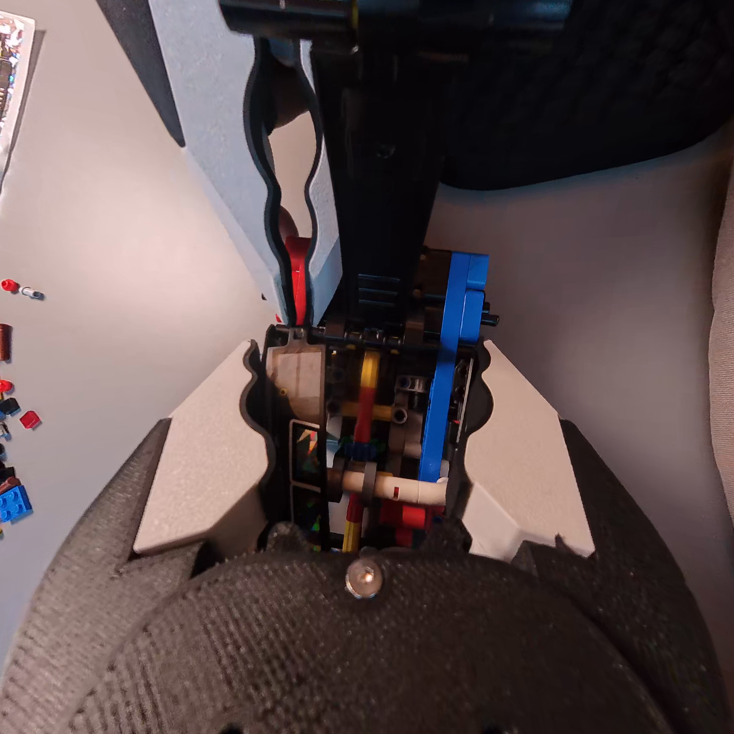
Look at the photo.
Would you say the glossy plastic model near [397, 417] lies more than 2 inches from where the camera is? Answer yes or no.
Yes
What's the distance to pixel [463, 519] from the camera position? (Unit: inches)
2.9 inches
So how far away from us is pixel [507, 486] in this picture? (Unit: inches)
2.7 inches
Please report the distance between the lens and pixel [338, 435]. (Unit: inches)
5.9 inches
